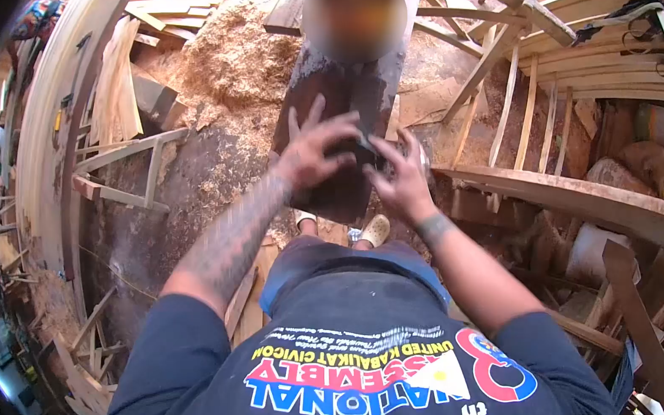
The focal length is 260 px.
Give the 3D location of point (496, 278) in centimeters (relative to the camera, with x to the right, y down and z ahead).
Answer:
(24.9, 10.7, 32.9)

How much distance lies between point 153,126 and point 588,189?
208.7cm

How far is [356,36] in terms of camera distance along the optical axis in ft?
1.60

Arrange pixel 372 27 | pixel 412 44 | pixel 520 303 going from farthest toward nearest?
1. pixel 412 44
2. pixel 372 27
3. pixel 520 303

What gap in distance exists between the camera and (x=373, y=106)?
19.48 inches

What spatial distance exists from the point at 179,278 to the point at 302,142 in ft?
0.99

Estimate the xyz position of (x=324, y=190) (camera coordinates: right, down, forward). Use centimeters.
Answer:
(-1.6, -3.2, 50.3)

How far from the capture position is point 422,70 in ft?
4.61

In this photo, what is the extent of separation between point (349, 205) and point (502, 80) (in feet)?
5.91

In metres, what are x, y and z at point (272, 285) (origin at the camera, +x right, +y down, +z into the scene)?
(-0.159, 0.201, 0.650)

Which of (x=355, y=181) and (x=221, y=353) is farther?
(x=355, y=181)

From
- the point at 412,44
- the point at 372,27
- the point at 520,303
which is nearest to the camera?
the point at 520,303

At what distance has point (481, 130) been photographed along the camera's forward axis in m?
1.47

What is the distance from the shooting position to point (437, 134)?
1.44m

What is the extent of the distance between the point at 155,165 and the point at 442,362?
161.3 cm

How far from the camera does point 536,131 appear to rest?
5.012 feet

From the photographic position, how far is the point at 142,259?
5.438 ft

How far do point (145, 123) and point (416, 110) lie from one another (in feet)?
5.39

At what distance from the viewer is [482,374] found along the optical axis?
0.16m

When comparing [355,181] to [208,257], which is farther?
[355,181]

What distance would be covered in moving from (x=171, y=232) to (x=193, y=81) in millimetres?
1053

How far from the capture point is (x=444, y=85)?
1.40 meters
